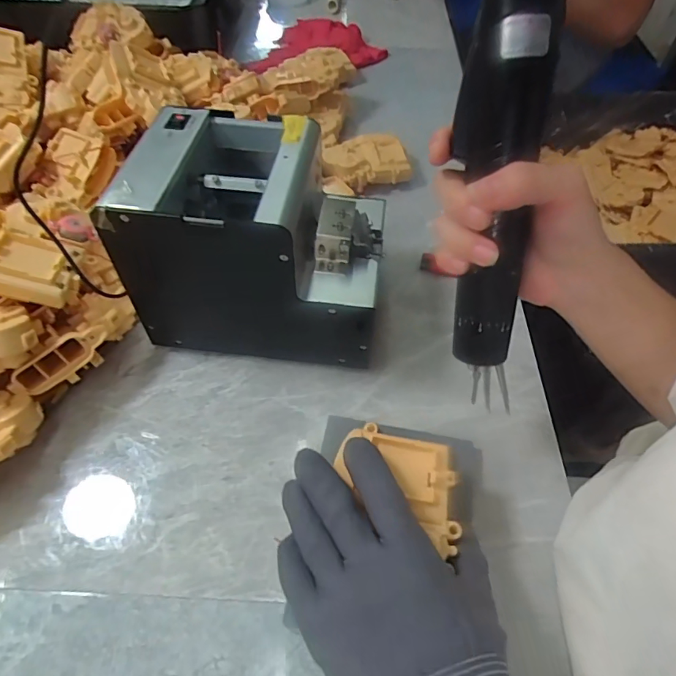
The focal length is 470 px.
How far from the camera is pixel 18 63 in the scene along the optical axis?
20.09 inches

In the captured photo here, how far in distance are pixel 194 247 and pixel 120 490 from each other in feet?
0.580

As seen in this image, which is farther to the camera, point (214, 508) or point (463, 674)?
point (214, 508)

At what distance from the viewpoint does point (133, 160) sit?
31.0 centimetres

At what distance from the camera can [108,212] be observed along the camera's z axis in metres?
0.284

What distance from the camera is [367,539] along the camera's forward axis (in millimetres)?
232

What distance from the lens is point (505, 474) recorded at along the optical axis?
13.28 inches

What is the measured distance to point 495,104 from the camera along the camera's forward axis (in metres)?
0.226

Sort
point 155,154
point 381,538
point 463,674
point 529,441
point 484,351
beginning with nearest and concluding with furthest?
point 463,674 → point 381,538 → point 484,351 → point 155,154 → point 529,441

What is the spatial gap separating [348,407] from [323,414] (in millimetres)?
21

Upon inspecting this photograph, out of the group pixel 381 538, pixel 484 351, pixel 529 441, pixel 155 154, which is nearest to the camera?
pixel 381 538

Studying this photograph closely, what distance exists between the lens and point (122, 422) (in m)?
0.358

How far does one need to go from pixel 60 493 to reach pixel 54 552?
0.129ft

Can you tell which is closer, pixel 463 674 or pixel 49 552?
pixel 463 674

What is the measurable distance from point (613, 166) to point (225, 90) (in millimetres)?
684

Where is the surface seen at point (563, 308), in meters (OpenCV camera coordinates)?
(0.132, -0.017, 0.276)

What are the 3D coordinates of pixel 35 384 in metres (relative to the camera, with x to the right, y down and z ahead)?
(-0.218, 0.033, 0.338)

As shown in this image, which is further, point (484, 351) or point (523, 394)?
point (523, 394)

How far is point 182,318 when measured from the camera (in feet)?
1.195

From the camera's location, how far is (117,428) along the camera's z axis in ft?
1.164

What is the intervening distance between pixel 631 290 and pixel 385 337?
0.191 m

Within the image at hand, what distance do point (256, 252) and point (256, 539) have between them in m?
0.187

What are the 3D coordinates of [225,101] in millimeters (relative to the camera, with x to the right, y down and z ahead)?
(-124, -261, 518)
